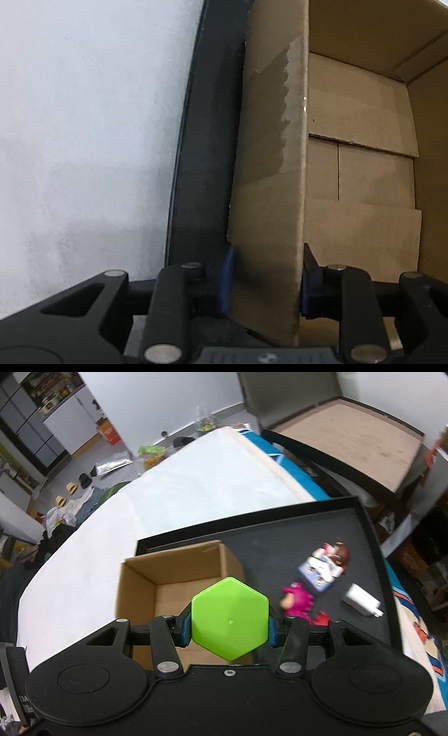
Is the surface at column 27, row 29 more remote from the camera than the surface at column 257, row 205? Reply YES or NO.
YES

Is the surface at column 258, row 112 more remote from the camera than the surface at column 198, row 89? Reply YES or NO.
NO

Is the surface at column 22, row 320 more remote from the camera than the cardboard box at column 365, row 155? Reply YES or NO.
NO

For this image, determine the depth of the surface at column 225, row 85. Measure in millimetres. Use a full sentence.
The camera sees the surface at column 225, row 85 at a depth of 238 mm.

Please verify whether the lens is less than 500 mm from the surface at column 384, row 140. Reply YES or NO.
YES

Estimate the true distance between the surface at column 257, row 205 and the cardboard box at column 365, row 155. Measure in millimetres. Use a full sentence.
The Euclidean distance from the surface at column 257, row 205 to the cardboard box at column 365, row 155 measures 123 mm.

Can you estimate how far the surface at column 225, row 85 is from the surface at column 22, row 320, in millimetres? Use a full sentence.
A straight line from the surface at column 22, row 320 to the surface at column 225, row 85 would be 203 mm long.

